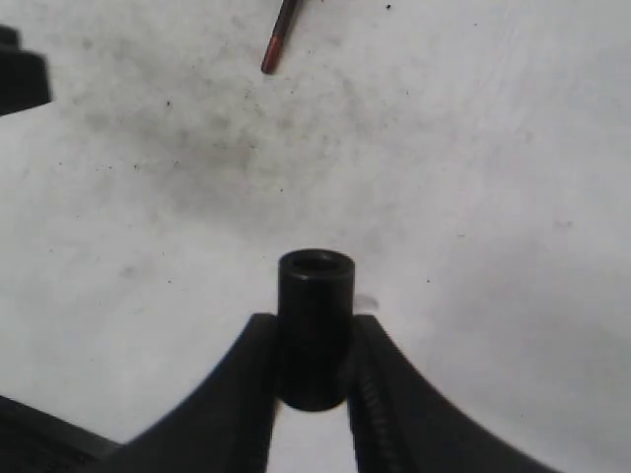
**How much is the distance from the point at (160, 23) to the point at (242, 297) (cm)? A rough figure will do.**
23 cm

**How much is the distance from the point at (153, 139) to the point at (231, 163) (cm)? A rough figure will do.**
7 cm

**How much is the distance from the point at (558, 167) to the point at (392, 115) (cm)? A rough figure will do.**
12 cm

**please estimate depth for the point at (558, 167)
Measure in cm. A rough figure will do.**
34 cm

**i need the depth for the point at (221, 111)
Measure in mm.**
384 mm

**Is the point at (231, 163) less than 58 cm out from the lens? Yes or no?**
Yes

